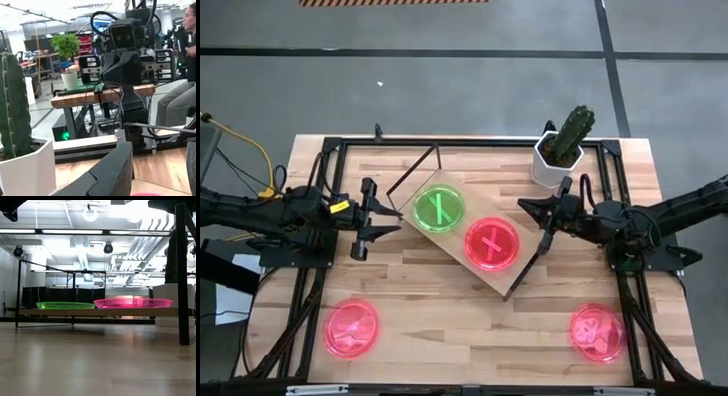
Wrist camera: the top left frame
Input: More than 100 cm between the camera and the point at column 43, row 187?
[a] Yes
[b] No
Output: [b]
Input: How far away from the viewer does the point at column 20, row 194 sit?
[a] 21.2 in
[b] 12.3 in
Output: [a]
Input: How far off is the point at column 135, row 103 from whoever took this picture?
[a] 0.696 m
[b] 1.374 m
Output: [a]
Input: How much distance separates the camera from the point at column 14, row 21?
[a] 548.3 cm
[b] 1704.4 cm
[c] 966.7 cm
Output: [a]
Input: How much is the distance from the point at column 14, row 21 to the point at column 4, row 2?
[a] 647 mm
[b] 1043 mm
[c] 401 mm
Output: [c]
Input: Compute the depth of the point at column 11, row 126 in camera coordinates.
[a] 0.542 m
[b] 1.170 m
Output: [a]
